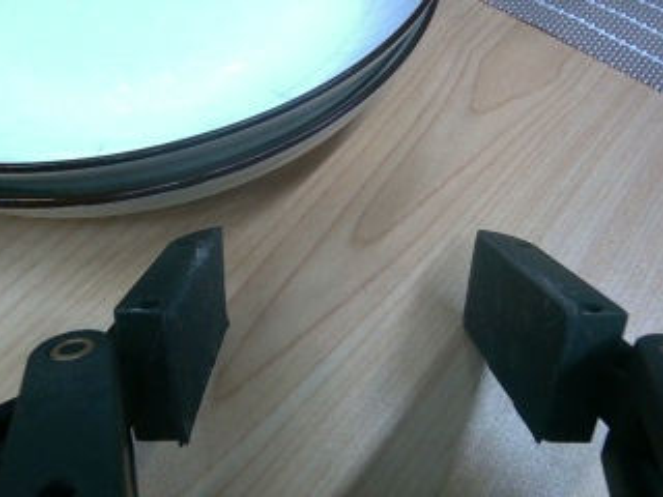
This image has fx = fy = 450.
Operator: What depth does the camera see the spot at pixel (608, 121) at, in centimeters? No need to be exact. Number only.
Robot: 14
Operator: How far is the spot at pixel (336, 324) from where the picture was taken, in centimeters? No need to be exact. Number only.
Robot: 11
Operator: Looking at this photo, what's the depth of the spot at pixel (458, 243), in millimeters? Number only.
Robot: 117
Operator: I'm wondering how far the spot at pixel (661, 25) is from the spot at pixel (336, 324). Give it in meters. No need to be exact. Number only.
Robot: 0.16
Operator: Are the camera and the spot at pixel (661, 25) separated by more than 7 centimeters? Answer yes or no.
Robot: yes
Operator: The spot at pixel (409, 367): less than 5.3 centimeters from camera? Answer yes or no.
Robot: no
